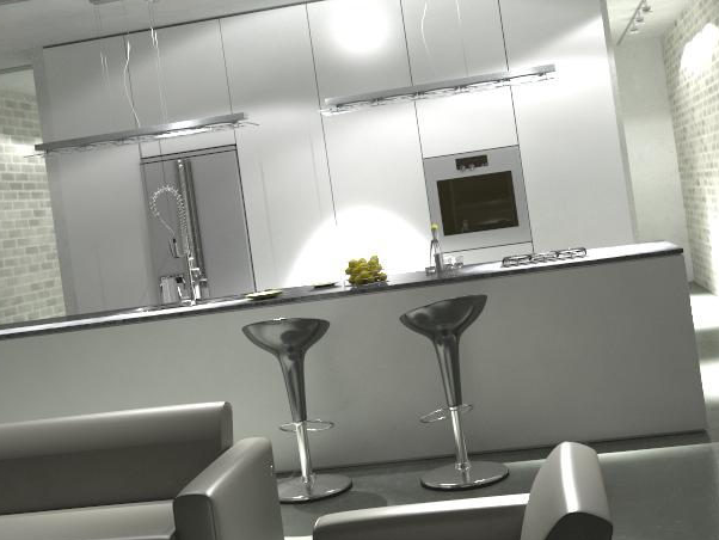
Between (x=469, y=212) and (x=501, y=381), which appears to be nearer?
(x=501, y=381)

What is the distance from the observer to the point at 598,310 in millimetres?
5678

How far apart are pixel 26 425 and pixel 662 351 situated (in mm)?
3215

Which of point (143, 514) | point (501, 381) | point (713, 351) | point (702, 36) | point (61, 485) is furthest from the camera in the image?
point (702, 36)

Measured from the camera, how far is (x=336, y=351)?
19.5 ft

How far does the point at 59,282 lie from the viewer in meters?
8.91

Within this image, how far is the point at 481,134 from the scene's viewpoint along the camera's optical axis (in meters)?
7.59

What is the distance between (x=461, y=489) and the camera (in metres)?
5.19

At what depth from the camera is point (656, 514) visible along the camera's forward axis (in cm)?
444

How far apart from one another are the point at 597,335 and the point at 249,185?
3.20m

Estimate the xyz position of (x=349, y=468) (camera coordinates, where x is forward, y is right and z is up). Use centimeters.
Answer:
(595, -6, -110)

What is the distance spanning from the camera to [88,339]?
618cm

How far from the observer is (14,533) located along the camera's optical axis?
392cm

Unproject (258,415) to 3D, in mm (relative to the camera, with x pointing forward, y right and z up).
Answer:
(6040, -568, -814)

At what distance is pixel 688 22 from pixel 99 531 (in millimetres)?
8619

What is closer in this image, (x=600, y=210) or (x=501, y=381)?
(x=501, y=381)

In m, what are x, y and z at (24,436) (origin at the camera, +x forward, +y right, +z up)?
(4.49, -1.40, -0.69)

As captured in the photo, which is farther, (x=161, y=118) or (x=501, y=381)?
(x=161, y=118)

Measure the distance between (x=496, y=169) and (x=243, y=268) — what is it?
2.01 m

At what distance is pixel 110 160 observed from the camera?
26.5ft

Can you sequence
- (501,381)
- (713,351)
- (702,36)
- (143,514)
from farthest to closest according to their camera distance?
1. (702,36)
2. (713,351)
3. (501,381)
4. (143,514)

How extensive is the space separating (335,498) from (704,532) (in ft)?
6.27

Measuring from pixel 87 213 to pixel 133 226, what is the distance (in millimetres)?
379
